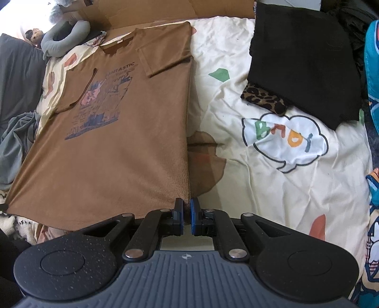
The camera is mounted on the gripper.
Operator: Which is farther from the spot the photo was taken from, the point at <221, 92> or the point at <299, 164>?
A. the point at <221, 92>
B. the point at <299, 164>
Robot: A.
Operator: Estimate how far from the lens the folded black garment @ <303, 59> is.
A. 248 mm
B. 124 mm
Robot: A.
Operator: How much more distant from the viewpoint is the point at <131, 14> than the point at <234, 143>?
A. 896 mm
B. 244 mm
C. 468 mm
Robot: B.
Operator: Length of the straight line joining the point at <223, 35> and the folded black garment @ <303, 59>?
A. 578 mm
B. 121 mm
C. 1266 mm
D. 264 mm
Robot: D.
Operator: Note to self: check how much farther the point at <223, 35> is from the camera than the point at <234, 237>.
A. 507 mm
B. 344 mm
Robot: B.
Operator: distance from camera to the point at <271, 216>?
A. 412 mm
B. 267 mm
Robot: B.
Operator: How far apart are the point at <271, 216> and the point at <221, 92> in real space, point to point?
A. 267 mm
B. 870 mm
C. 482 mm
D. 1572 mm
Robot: A.
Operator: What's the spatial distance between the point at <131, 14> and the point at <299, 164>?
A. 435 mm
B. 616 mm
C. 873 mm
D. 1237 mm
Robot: C.
